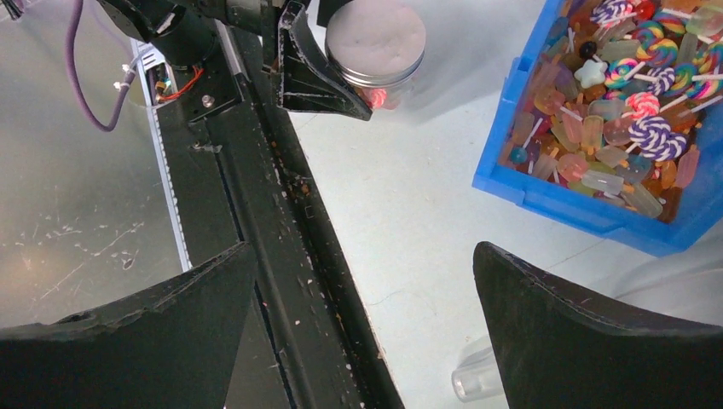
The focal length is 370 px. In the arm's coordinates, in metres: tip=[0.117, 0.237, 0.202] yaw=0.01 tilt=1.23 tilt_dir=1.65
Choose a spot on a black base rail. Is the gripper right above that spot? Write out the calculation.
Black base rail: at (282, 256)
Where the gripper would land: (409, 295)
Gap right in the picture ≈ -0.123 m
Gap up in the picture ≈ 0.041 m
Picture right, in the arm's axes = (cos(yaw), sin(yaw)) = (cos(0.01), sin(0.01)) = (1.000, 0.010)
Picture up, in the arm's axes = (-sin(yaw), cos(yaw)) = (-0.010, 1.000)
Move = gap right × picture right + gap up × picture up = -0.123 × (1.000, 0.010) + 0.041 × (-0.010, 1.000) = (-0.123, 0.040) m
New position = tip + move = (0.117, 0.237) + (-0.123, 0.040) = (-0.006, 0.277) m
Distance to move = √((-0.123)² + 0.040²) = 0.129 m
Lined up (within 0.02 m)? 0.129 ≥ 0.02, so no
